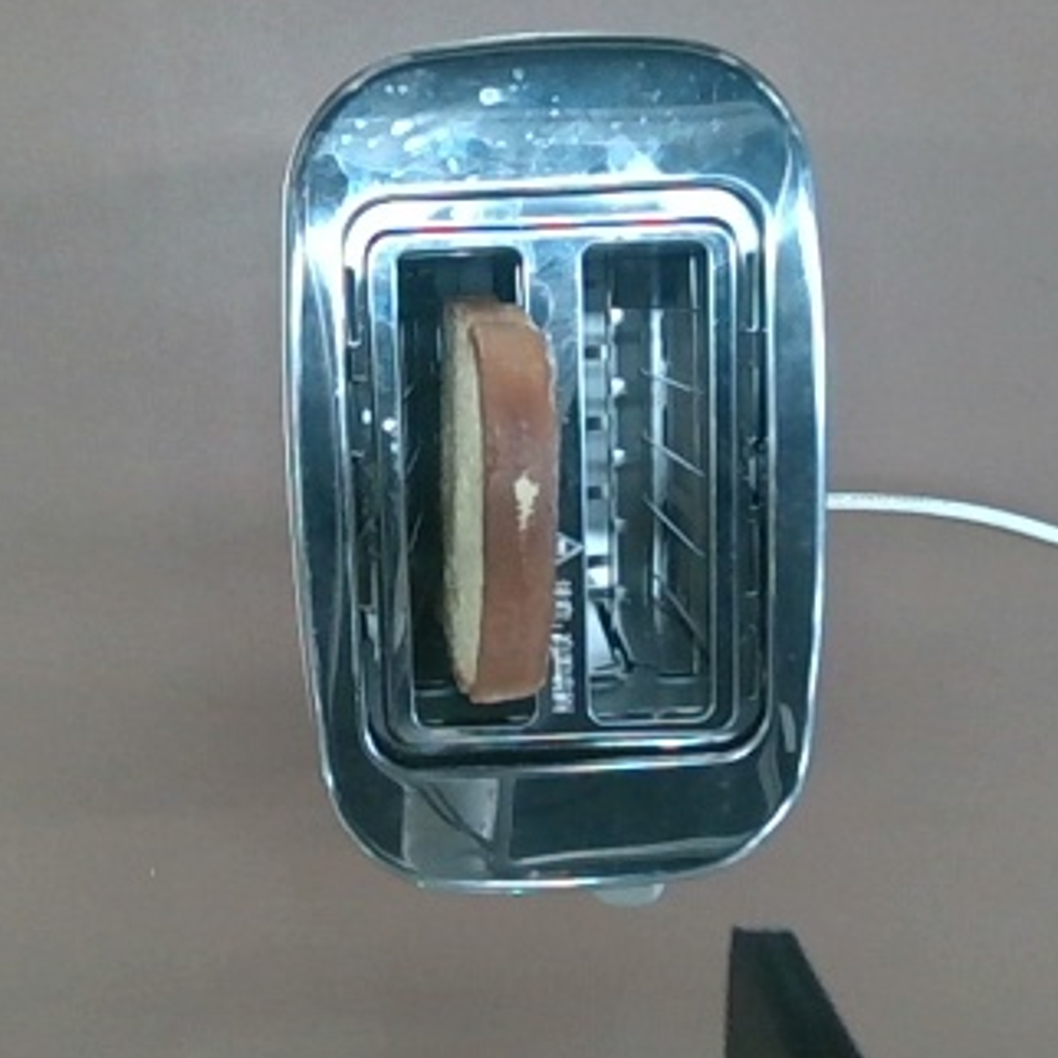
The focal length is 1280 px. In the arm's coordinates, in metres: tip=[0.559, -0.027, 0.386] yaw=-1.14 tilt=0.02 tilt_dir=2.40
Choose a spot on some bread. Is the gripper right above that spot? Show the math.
Bread: pixel (497, 359)
Where the gripper would land: (420, 602)
Error right in the picture ≈ 0.023 m
Error up in the picture ≈ 0.073 m
Picture right, in the arm's axes = (cos(yaw), sin(yaw)) = (cos(-1.14), sin(-1.14)) = (0.418, -0.909)
Picture up, in the arm's axes = (-sin(yaw), cos(yaw)) = (0.909, 0.418)
Move = error right × picture right + error up × picture up = 0.023 × (0.418, -0.909) + 0.073 × (0.909, 0.418) = (0.076, 0.010) m
New position = tip + move = (0.559, -0.027) + (0.076, 0.010) = (0.635, -0.017) m
Length of the move = √(0.076² + 0.010²) = 0.077 m
Lined up (within 0.02 m)? 0.077 ≥ 0.02, so no
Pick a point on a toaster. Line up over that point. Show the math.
Toaster: pixel (609, 185)
Where the gripper would land: (420, 602)
Error right in the picture ≈ 0.056 m
Error up in the picture ≈ 0.121 m
Picture right, in the arm's axes = (cos(yaw), sin(yaw)) = (cos(-1.14), sin(-1.14)) = (0.418, -0.909)
Picture up, in the arm's axes = (-sin(yaw), cos(yaw)) = (0.909, 0.418)
Move = error right × picture right + error up × picture up = 0.056 × (0.418, -0.909) + 0.121 × (0.909, 0.418) = (0.133, 0.000) m
New position = tip + move = (0.559, -0.027) + (0.133, 0.000) = (0.692, -0.027) m
Length of the move = √(0.133² + 0.000²) = 0.133 m
Lined up to begin with (within 0.02 m)? 0.133 ≥ 0.02, so no
